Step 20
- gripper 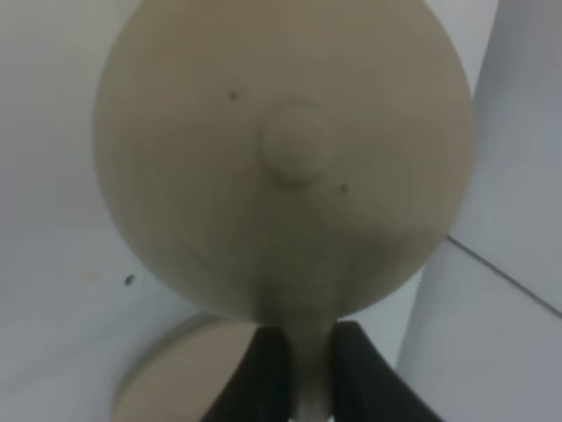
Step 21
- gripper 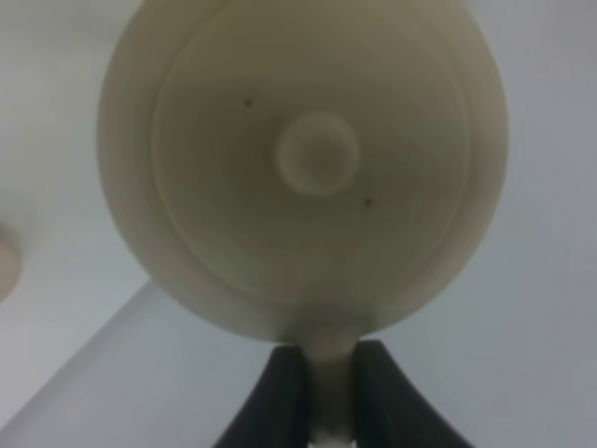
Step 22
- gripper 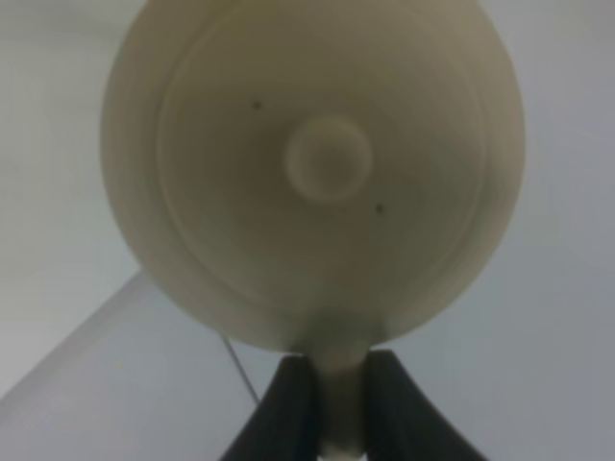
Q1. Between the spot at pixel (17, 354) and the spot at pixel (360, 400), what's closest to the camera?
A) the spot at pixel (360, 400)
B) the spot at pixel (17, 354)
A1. A)

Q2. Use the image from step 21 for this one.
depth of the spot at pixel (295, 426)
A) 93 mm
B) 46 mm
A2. A)

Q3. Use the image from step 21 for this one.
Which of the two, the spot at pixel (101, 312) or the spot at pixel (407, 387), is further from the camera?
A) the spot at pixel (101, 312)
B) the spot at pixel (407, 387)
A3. A)

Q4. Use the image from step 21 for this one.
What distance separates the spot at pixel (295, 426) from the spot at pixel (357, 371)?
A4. 18 mm.

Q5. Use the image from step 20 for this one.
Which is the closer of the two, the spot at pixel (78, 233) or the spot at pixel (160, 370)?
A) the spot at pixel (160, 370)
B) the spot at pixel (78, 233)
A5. B)

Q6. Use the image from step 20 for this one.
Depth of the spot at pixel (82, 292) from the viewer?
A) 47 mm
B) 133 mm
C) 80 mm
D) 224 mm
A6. D)

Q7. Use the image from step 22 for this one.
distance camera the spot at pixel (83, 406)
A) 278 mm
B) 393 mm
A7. B)

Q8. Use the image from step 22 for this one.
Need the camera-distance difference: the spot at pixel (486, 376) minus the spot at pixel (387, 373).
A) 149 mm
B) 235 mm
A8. B)

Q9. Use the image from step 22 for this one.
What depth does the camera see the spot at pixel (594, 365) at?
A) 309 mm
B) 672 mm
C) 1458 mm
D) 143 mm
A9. A)

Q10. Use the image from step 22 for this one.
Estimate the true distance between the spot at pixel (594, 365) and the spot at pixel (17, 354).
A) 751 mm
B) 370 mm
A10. B)

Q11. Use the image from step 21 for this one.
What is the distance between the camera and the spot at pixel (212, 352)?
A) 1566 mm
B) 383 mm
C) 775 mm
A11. B)

